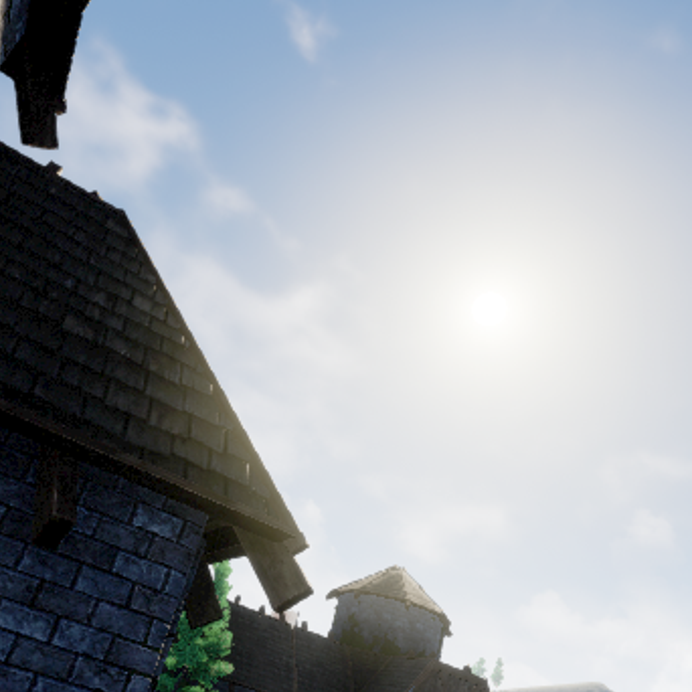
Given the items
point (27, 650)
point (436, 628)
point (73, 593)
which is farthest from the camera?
point (436, 628)

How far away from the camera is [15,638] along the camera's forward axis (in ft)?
12.4

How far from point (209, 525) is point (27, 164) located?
13.9 ft

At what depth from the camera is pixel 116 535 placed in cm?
438

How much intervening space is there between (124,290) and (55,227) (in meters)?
0.94

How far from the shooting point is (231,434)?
5113 mm

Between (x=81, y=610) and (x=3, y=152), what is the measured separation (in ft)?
15.7

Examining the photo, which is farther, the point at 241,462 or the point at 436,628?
the point at 436,628

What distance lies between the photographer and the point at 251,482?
474 centimetres

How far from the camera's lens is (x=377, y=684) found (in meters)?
26.4

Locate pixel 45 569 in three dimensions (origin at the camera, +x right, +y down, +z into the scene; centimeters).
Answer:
(-203, 151, 405)

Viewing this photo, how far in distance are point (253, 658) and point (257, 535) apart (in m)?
23.8

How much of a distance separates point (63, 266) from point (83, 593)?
286 cm

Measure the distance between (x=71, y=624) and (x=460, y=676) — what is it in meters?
26.2

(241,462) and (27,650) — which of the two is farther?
(241,462)

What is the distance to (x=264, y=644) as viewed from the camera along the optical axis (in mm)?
25886

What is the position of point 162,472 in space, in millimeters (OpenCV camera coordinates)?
(-1234, 859, 4176)

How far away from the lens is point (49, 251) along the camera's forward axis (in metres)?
5.64

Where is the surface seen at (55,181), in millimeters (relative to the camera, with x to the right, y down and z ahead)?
(-3015, -1649, 6817)

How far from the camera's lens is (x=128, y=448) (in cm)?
425

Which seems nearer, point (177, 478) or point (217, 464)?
point (177, 478)

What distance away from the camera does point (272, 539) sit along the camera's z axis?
4.47m

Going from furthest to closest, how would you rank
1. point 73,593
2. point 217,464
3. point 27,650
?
1. point 217,464
2. point 73,593
3. point 27,650
